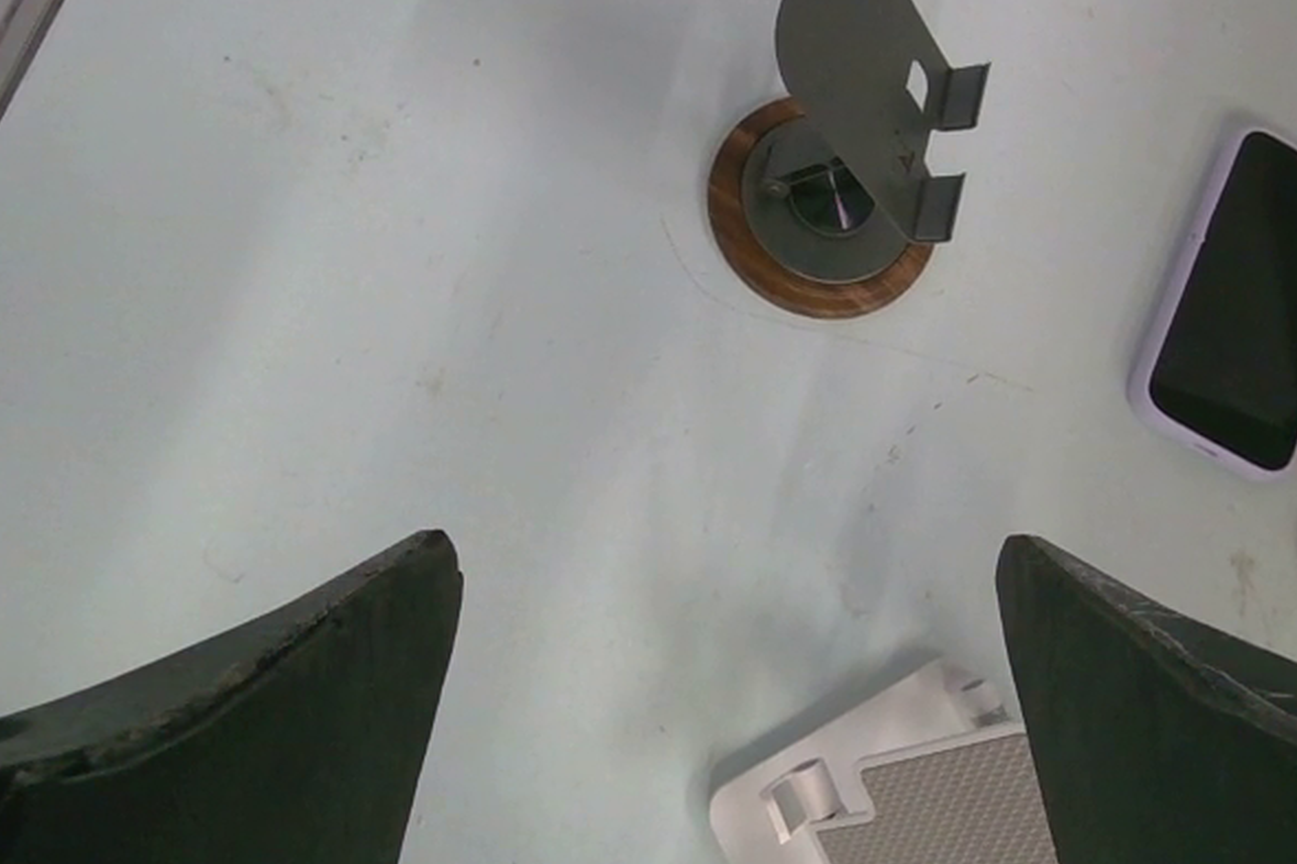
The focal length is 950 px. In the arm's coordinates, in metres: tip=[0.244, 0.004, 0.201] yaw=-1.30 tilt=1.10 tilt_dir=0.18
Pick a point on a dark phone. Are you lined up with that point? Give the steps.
Dark phone: pixel (1260, 302)
Spot straight below the gripper: (630, 610)
Error right in the image ≈ 0.263 m
Error up in the image ≈ 0.128 m
Image right, in the arm's axes = (cos(yaw), sin(yaw)) = (cos(-1.30), sin(-1.30)) = (0.267, -0.964)
Image up, in the arm's axes = (-sin(yaw), cos(yaw)) = (0.964, 0.267)
Move = error right × image right + error up × image up = 0.263 × (0.267, -0.964) + 0.128 × (0.964, 0.267) = (0.194, -0.219) m
New position = tip + move = (0.244, 0.004) + (0.194, -0.219) = (0.438, -0.215) m
Distance to move = √(0.194² + (-0.219)²) = 0.293 m
Lined up (within 0.02 m)? 0.293 ≥ 0.02, so no
